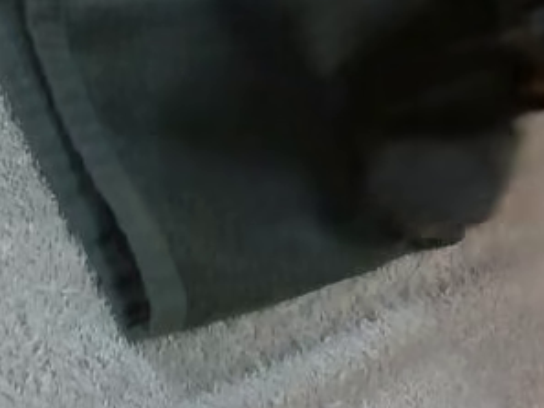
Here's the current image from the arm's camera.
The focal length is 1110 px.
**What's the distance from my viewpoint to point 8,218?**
34.9 centimeters

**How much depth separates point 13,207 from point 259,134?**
7.2 centimeters

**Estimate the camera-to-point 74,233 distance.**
36.5 centimeters

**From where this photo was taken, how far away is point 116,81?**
39.4 centimeters

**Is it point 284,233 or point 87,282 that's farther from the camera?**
point 284,233

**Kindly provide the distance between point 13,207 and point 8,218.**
0.5 centimeters

